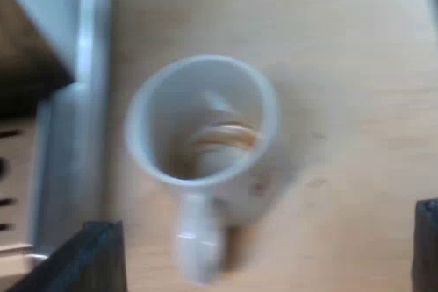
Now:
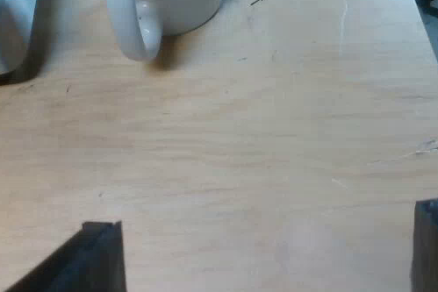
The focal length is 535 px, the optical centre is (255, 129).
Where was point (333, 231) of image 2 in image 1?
out of view
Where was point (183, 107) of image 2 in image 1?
out of view
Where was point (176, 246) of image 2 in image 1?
out of view
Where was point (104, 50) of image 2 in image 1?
[165, 246]
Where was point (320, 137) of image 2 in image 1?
out of view
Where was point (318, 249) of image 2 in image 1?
out of view
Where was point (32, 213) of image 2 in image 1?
out of view
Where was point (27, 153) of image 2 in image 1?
out of view
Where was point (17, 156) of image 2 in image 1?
out of view
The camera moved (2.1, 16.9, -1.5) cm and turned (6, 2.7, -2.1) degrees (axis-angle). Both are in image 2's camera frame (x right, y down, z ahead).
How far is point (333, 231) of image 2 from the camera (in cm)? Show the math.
Match in image 1: out of view, so can't triangulate
Depth by eye ≈ 29.0 cm
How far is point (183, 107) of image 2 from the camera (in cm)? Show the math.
Match in image 1: out of view, so can't triangulate
Depth by eye ≈ 33.9 cm
